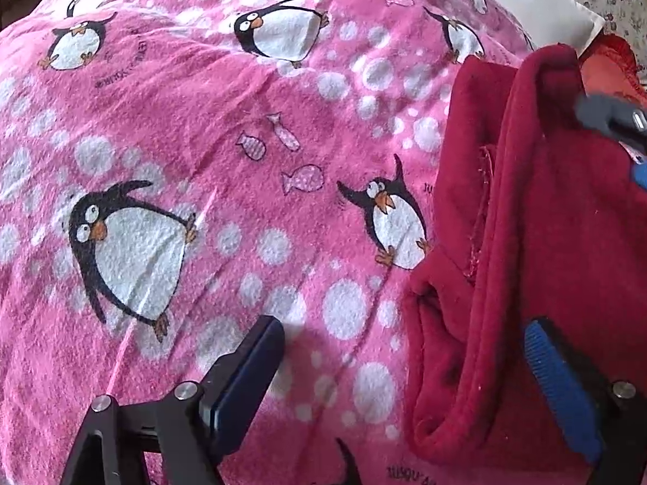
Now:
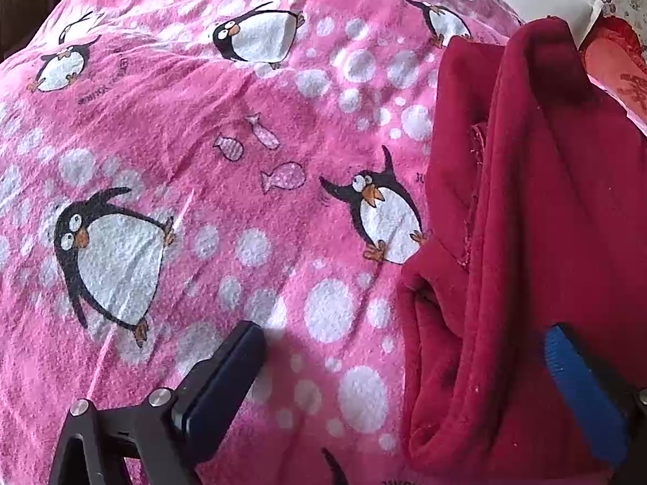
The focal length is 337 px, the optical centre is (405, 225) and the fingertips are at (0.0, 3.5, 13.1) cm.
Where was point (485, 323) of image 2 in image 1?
[488, 328]
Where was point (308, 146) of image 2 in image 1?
[326, 150]
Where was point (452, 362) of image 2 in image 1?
[451, 361]
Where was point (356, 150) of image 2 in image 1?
[370, 157]
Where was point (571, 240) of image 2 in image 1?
[563, 257]
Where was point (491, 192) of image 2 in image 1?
[498, 212]
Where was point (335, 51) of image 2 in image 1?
[355, 56]
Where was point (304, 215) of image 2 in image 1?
[322, 218]
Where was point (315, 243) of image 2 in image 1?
[332, 245]
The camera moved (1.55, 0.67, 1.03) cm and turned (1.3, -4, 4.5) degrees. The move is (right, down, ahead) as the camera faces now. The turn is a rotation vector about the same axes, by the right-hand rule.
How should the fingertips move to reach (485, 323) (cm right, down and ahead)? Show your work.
Match in image 1: (488, 328)
Lens distortion: small
Without the rotation = (488, 328) rotated by (-1.3, 4, -4.5) degrees = (523, 331)
Shift in x = 523 - 485 = 38 px
Pixels from centre = 523 - 405 = 118 px
Depth = (focal length * move right - pixels from centre * move ahead) / shift = (337 * 1.55 - 118 * 1.03) / 38 = (522.35 - 121.54) / 38 = 400.81 / 38 = 10.5 cm
Right of the camera ≈ 2.6 cm
Down from the camera ≈ 3.2 cm
Offset = (right, down, depth) - fingertips = (2.6, 3.2, 10.5) - (0.0, 3.5, 13.1) = (2.6, -0.3, -2.6) cm
Is that point where the fingertips would close? maybe
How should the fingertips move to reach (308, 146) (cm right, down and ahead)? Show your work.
Match in image 1: (326, 150)
Lens distortion: small
Without the rotation = (326, 150) rotated by (-1.3, 4, -4.5) degrees = (346, 164)
Shift in x = 346 - 308 = 38 px
Pixels from centre = 346 - 405 = -59 px
Depth = (focal length * move right - pixels from centre * move ahead) / shift = (337 * 1.55 - (-59) * 1.03) / 38 = (522.35 - (-60.77)) / 38 = 583.12 / 38 = 15.3 cm
Right of the camera ≈ -4.6 cm
Down from the camera ≈ -3.8 cm
Offset = (right, down, depth) - fingertips = (-4.6, -3.8, 15.3) - (0.0, 3.5, 13.1) = (-4.6, -7.3, 2.2) cm
Is that point where the fingertips would close? no
